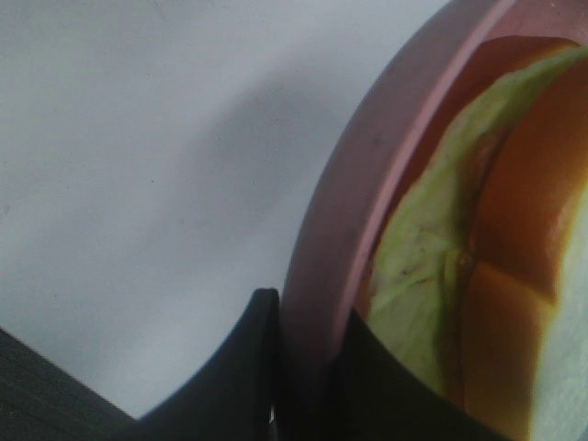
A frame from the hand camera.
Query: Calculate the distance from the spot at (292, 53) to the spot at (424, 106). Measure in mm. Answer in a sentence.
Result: distance from the spot at (292, 53) to the spot at (424, 106) is roughly 244 millimetres
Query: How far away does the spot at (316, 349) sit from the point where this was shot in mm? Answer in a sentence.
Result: The distance between the camera and the spot at (316, 349) comes out to 86 millimetres.
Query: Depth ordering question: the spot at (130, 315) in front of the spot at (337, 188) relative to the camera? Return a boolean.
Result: false
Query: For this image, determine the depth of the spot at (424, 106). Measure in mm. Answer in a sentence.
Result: Measured from the camera, the spot at (424, 106) is 84 millimetres away.
